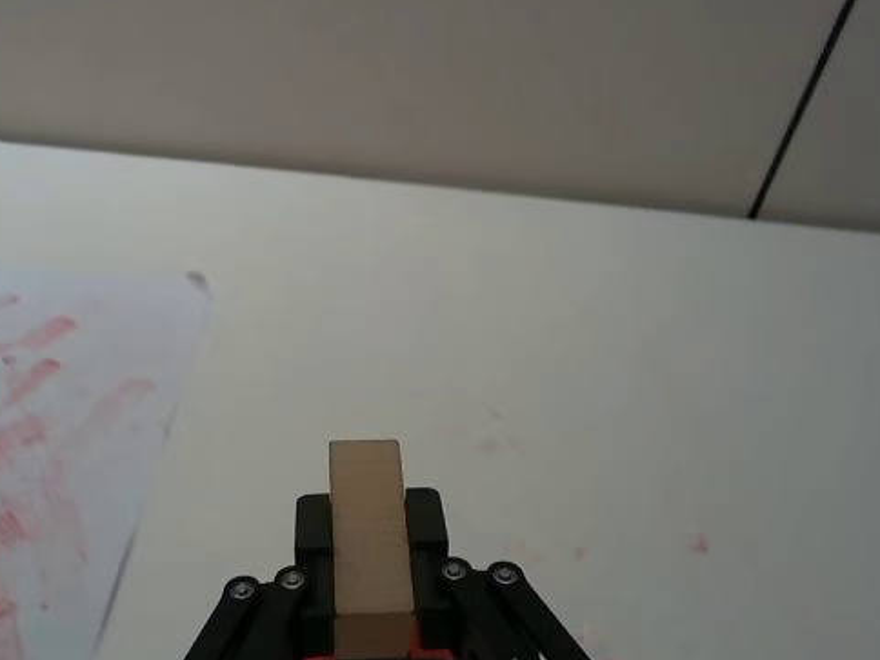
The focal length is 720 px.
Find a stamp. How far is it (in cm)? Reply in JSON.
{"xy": [368, 511], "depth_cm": 15.9}
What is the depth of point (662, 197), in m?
0.428
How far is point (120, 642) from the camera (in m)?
0.226
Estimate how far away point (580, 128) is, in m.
0.404
